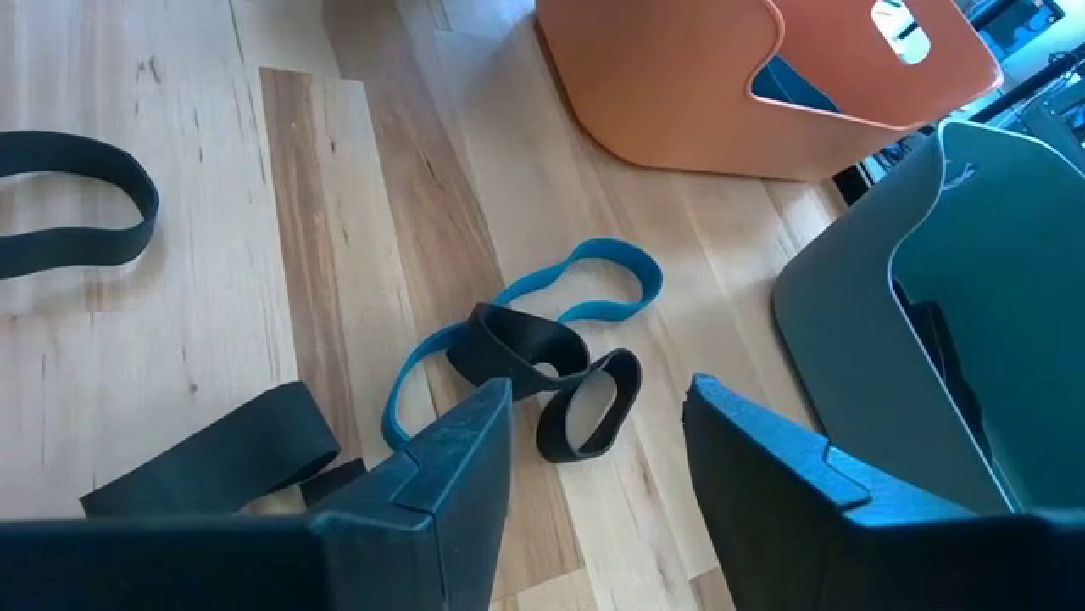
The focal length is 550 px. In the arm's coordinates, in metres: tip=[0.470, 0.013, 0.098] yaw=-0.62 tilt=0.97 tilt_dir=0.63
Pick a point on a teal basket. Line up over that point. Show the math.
Teal basket: at (967, 226)
Where the gripper would land: (453, 500)
Error right in the picture ≈ 0.303 m
Error up in the picture ≈ 0.186 m
Picture right, in the arm's axes = (cos(yaw), sin(yaw)) = (cos(-0.62), sin(-0.62)) = (0.814, -0.581)
Picture up, in the arm's axes = (-sin(yaw), cos(yaw)) = (0.581, 0.814)
Move = error right * picture right + error up * picture up = 0.303 * (0.814, -0.581) + 0.186 * (0.581, 0.814) = (0.355, -0.025) m
New position = tip + move = (0.470, 0.013) + (0.355, -0.025) = (0.825, -0.012) m
Length of the move = sqrt(0.355^2 + (-0.025)^2) = 0.356 m
Lined up to begin with (within 0.02 m)? 0.356 >= 0.02, so no
